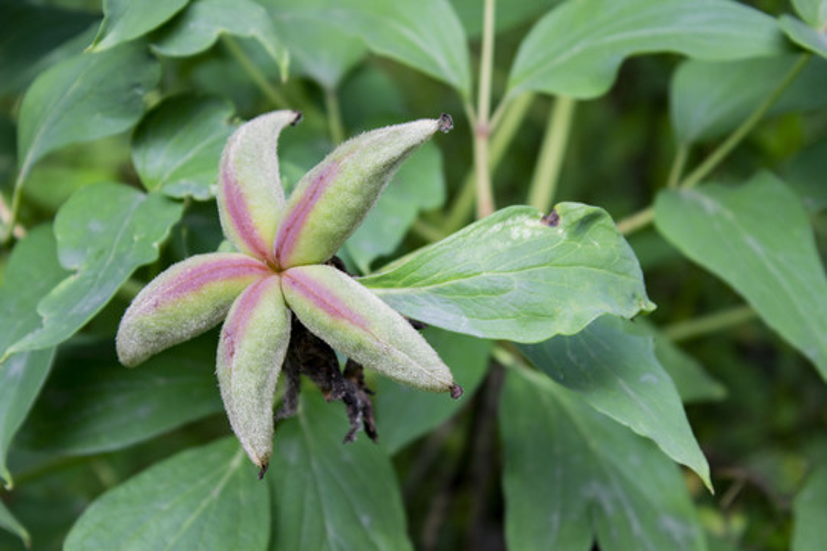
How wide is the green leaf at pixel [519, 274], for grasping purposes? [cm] 2.5 cm
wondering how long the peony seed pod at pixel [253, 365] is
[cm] 3.5 cm
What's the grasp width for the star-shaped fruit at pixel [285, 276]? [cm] 5.7 cm
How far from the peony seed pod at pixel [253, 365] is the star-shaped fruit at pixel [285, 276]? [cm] 1.9 cm
